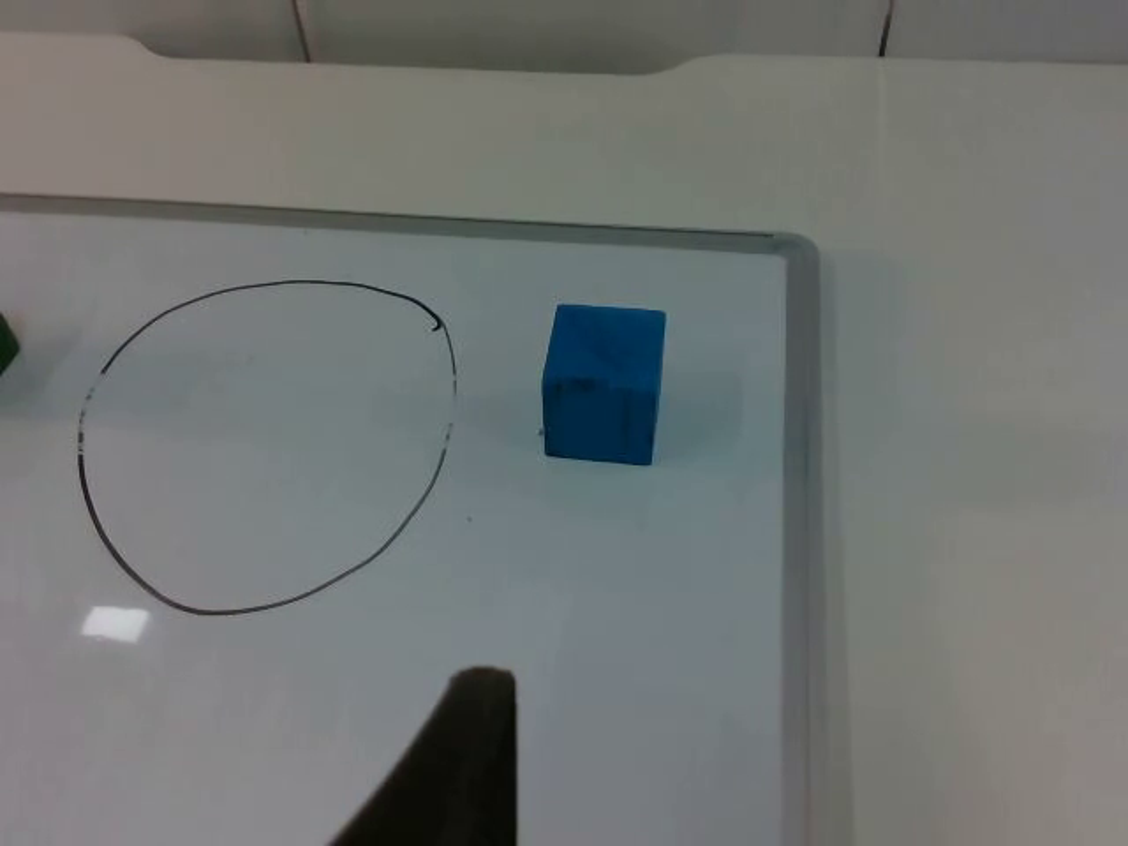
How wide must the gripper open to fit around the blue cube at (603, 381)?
roughly 4.8cm
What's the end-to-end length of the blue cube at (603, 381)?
Somewhere around 6.8cm.
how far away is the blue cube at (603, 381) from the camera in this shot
Estimated at 44.2cm.
